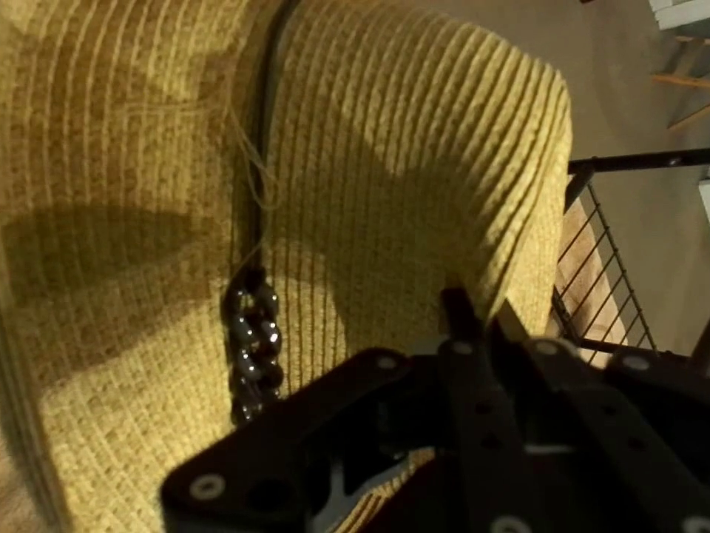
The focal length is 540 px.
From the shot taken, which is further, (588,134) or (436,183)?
(588,134)

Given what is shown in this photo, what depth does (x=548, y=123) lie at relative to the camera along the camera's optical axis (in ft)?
0.484

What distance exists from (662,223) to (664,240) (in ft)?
0.248

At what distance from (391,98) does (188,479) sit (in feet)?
0.377

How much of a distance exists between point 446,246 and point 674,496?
93 millimetres

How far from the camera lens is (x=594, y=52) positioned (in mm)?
1897

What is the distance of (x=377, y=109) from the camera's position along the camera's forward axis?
0.159 metres

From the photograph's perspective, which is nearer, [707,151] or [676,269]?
[707,151]

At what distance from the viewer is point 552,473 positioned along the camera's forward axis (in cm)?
8.9

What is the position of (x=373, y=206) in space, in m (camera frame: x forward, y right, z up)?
(0.167, 0.006, 0.018)

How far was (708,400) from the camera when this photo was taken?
0.342 ft

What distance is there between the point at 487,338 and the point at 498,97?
66mm

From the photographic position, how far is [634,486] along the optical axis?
2.97 inches

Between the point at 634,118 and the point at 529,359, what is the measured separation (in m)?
2.294

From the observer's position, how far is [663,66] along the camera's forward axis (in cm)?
217.7

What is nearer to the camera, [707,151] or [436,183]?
[436,183]

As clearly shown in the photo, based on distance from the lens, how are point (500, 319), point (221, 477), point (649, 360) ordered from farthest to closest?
point (500, 319), point (649, 360), point (221, 477)

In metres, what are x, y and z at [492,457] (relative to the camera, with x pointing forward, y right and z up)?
(0.083, 0.021, -0.030)

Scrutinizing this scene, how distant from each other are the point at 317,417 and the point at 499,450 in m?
0.034

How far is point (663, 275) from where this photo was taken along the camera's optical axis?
2267 mm

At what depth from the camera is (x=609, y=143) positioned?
1992 millimetres

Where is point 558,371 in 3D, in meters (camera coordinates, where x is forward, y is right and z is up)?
(0.116, 0.044, -0.023)

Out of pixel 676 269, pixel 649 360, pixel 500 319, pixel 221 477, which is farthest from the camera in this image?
pixel 676 269
